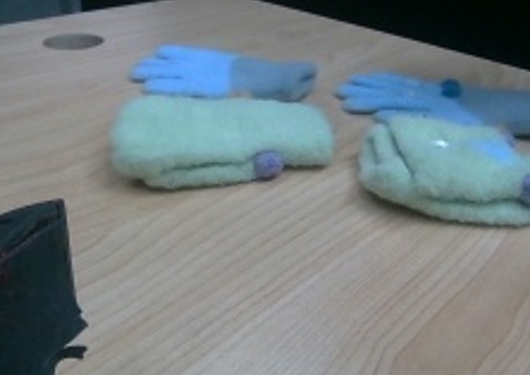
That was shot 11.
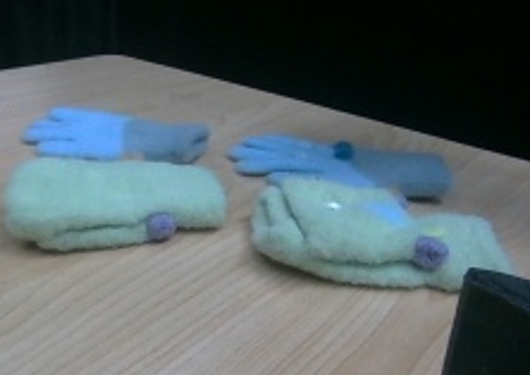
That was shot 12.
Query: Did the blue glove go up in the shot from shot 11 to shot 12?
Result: no
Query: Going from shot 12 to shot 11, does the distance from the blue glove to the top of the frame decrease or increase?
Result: decrease
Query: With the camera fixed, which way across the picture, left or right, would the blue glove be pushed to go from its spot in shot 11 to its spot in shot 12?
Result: left
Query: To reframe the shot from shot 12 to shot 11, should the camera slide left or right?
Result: left
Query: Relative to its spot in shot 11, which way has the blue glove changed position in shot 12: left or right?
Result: left
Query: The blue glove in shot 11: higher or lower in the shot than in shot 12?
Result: higher
